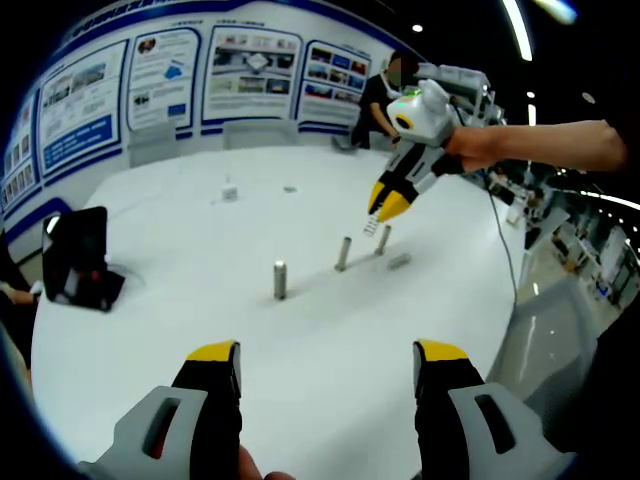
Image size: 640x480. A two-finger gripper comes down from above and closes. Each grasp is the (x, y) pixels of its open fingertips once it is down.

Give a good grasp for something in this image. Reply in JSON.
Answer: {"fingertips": [[394, 253], [413, 266]]}

